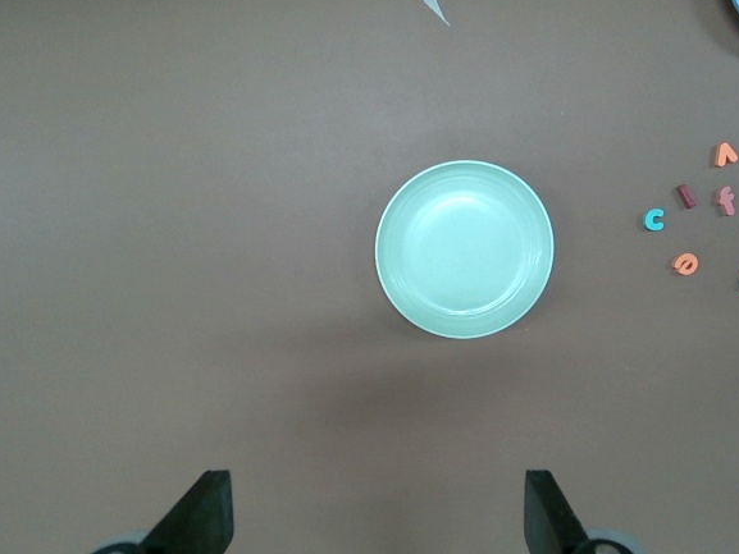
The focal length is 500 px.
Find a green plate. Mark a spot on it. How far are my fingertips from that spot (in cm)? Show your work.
Where the fingertips would meet: at (380, 481), depth ≈ 16.4 cm
Green plate: at (465, 239), depth ≈ 56.3 cm
Ahead = object depth − fingertip depth = 56.3 − 16.4 = 39.9 cm
Right of the fingertips ≈ 7.2 cm
Down from the fingertips ≈ -12.3 cm
Straight-line distance = √(ahead² + right² + down²) = √(39.9² + 7.2² + (-12.3)²) = 42.4 cm
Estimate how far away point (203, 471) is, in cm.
61.3
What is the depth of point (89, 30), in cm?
52.4
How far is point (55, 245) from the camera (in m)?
0.56
